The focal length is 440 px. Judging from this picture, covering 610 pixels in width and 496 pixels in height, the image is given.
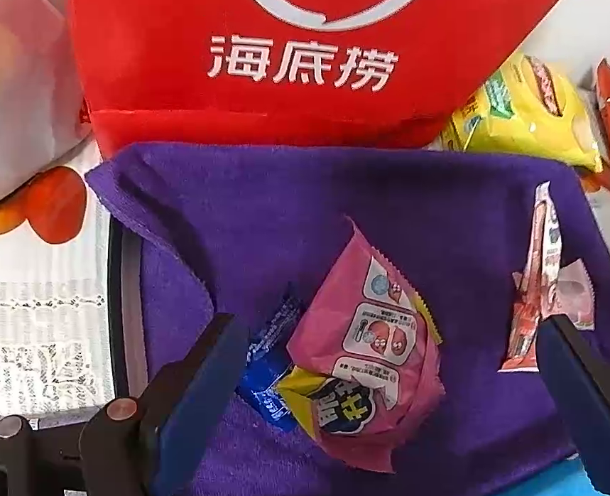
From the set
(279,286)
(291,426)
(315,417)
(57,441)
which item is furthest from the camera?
(279,286)

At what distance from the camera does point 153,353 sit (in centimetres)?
21.0

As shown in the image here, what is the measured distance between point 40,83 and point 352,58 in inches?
6.74

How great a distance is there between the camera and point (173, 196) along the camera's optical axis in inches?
9.33

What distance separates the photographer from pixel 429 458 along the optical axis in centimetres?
22.0

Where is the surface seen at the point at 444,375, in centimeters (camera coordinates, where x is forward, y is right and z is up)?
(24.4, 8.0, -7.8)

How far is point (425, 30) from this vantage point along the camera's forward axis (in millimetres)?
187

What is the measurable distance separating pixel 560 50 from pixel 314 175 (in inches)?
13.88

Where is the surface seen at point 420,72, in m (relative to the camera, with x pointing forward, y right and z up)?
(0.215, 0.060, 0.094)

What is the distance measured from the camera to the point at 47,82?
201mm

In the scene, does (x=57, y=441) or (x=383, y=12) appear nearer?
(x=57, y=441)

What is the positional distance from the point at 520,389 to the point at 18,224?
32.7cm

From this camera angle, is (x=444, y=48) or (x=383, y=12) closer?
(x=383, y=12)

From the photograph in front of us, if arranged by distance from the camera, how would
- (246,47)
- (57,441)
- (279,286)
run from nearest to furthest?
1. (57,441)
2. (246,47)
3. (279,286)

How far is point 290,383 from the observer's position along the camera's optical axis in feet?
0.531

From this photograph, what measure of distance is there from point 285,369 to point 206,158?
11.7cm

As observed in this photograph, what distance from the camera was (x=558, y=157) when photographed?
1.064ft

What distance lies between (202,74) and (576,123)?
1.091 ft

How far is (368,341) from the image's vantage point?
16.4 centimetres

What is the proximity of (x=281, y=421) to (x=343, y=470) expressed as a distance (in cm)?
4.3

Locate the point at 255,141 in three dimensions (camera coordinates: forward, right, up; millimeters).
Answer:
(250, -30, 61)

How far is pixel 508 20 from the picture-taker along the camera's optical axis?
0.181 m

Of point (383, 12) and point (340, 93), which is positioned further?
point (340, 93)
